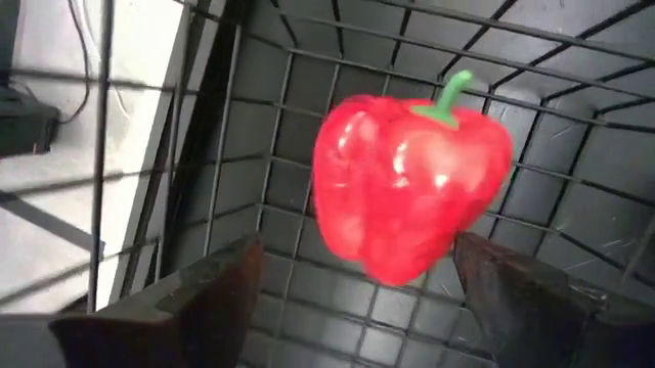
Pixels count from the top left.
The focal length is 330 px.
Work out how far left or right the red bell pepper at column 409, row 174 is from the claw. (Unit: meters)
Right 0.014 m
